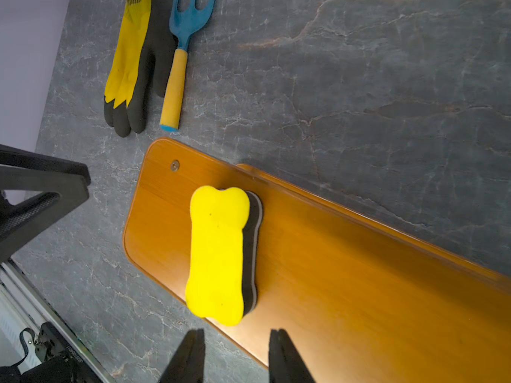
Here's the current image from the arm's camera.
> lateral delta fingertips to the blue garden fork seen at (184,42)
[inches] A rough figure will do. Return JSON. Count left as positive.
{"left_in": 3}
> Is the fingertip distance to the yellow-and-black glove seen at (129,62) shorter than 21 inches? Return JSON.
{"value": true}
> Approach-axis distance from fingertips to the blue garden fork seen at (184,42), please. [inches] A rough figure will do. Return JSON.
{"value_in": 13}
